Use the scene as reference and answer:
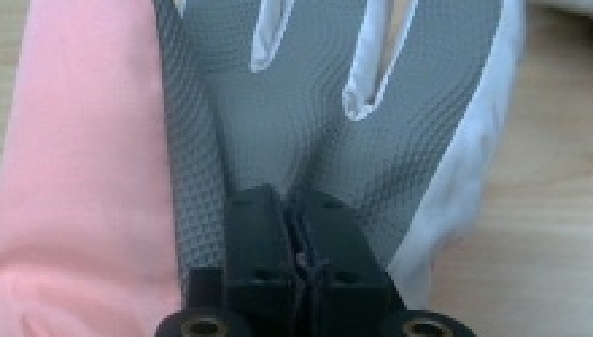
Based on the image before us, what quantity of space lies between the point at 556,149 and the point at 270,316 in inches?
6.29

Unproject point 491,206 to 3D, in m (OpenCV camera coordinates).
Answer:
(0.062, 0.013, 0.199)

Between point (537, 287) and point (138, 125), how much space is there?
12.8 cm

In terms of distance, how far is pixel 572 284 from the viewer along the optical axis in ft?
0.592

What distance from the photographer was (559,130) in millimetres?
212

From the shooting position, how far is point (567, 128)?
0.213 m

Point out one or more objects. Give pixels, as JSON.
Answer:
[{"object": "pink glove", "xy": [98, 160]}]

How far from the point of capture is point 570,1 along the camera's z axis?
0.642ft

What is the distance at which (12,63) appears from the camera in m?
0.280

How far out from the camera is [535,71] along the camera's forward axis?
0.229 m

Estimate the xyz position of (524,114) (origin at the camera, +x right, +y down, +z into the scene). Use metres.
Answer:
(0.078, -0.018, 0.218)

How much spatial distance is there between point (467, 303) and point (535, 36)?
0.114 metres

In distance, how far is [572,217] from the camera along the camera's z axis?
193 millimetres

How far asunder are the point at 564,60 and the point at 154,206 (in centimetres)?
17.2

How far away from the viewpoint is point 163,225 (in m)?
0.123
